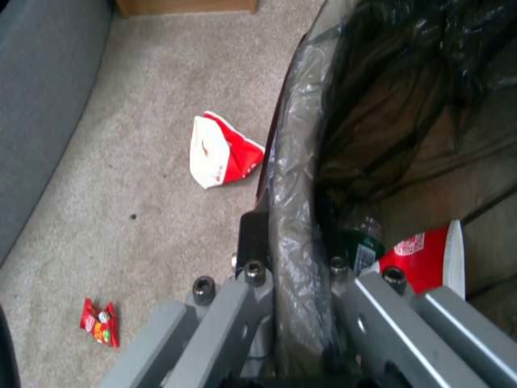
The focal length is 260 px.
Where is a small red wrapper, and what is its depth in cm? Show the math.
Pixel: (99, 321)
Endpoints: (81, 319), (118, 326)
Size in pixels = √((118 - 81)² + (326 - 319)²) = 38 px
Real size ≈ 6.6 cm
Depth = focal length × real size / size in pixels = 260 × 6.6 / 38 = 45.2 cm
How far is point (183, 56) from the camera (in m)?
0.690
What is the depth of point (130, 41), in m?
0.744
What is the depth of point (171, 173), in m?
0.552
